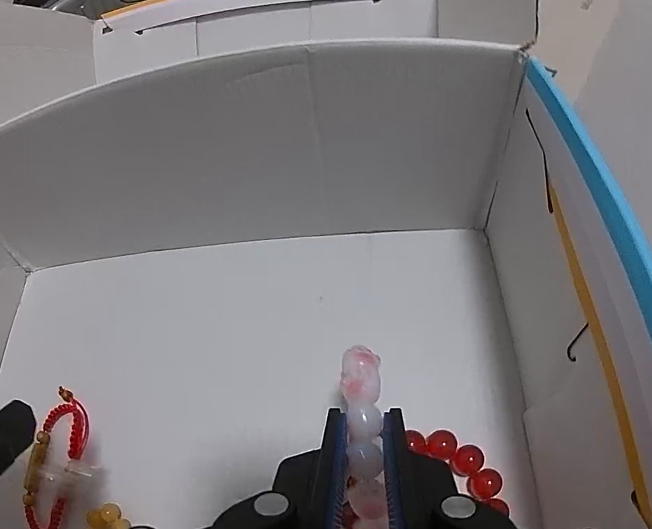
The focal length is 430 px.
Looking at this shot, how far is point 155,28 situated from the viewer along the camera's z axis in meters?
0.353

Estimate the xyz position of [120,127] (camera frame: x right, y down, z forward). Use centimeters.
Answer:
(-10.0, -6.9, 18.5)

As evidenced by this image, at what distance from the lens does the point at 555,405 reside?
143 mm

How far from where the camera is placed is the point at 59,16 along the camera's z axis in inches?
11.43

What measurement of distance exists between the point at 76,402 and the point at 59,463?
0.037 meters

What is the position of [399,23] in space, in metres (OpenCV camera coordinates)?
(0.061, -0.226, 0.348)

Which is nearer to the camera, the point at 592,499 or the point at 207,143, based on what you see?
the point at 592,499

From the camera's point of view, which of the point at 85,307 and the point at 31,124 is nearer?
the point at 31,124

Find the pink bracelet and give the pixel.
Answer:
(361,415)

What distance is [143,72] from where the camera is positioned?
16.4 centimetres

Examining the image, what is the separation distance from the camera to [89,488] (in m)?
0.176

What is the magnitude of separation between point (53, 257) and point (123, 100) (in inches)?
5.78

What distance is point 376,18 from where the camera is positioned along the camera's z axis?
1.140ft

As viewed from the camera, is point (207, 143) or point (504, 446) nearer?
point (504, 446)

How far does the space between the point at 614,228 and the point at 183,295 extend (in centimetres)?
21.5

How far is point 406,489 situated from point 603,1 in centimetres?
83.5

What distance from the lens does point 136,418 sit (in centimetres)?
19.7

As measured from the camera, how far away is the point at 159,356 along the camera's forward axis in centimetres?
21.6
